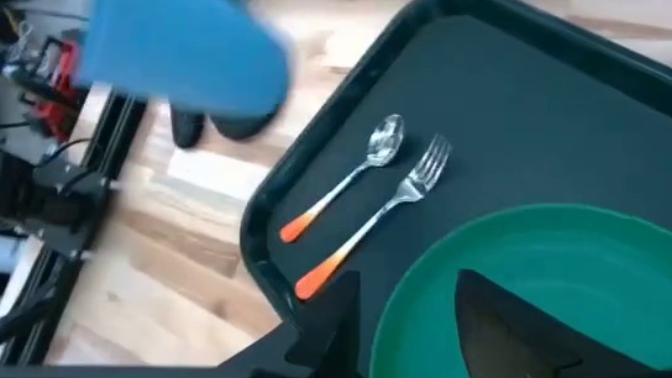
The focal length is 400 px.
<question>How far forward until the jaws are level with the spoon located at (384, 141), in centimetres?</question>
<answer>About 28.3 centimetres.</answer>
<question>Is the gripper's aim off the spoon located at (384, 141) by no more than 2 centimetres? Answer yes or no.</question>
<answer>Yes.</answer>
